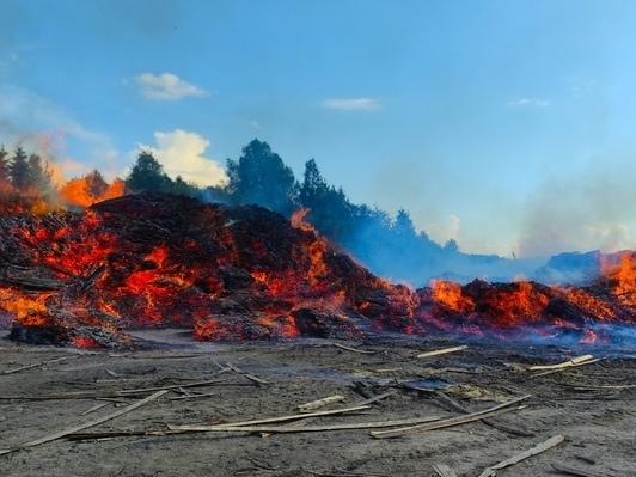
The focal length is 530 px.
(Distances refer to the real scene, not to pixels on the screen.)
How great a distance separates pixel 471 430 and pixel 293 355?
605 cm

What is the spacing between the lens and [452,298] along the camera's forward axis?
19.5 m

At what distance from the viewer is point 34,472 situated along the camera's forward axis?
5.46 m

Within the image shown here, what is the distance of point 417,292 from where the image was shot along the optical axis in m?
21.0

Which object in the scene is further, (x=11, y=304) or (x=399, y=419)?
(x=11, y=304)

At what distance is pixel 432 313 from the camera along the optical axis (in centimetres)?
1921

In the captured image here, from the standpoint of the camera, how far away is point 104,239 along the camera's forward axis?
1969 cm

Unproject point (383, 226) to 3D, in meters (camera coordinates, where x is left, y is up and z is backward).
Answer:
(-5.95, 1.07, -47.29)

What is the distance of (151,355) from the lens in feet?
39.6

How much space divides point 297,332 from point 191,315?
4171 mm

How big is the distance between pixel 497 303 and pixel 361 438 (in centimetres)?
1371

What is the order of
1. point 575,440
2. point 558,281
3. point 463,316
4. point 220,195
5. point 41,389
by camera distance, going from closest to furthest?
point 575,440, point 41,389, point 463,316, point 558,281, point 220,195

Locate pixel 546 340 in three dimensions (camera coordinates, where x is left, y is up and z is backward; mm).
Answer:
(-7602, -3382, -16943)

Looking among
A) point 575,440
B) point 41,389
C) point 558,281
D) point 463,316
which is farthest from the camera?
point 558,281

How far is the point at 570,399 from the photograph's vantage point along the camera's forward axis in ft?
28.5

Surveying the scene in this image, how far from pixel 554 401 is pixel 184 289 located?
13.8 metres

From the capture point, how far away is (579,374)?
35.9ft

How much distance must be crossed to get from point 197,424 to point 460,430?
3.42m

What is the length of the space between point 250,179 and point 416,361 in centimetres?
3913

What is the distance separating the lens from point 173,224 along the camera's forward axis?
70.4 ft

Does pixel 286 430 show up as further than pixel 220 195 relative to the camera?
No

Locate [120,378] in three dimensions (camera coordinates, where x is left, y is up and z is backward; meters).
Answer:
(3.46, -2.46, -9.61)

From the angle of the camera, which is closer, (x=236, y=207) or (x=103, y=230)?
(x=103, y=230)
